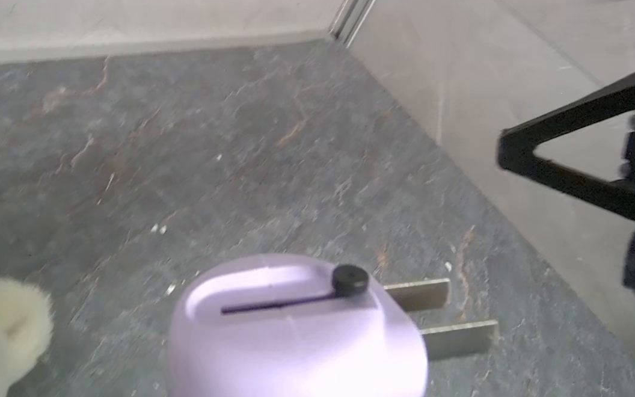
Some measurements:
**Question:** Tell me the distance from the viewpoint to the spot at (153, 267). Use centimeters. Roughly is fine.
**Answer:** roughly 31 centimeters

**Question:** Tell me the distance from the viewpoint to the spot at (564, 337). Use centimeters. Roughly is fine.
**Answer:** roughly 52 centimeters

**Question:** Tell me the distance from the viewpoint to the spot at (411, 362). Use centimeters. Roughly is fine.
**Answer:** roughly 7 centimeters

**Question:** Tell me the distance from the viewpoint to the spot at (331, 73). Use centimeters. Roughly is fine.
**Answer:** roughly 64 centimeters

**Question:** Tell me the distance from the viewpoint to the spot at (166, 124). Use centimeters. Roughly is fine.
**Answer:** roughly 41 centimeters

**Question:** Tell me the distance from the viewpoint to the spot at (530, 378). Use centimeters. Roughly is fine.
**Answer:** roughly 45 centimeters

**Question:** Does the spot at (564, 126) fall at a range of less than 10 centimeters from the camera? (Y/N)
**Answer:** N

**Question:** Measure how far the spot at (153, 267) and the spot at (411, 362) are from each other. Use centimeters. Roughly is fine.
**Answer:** roughly 29 centimeters

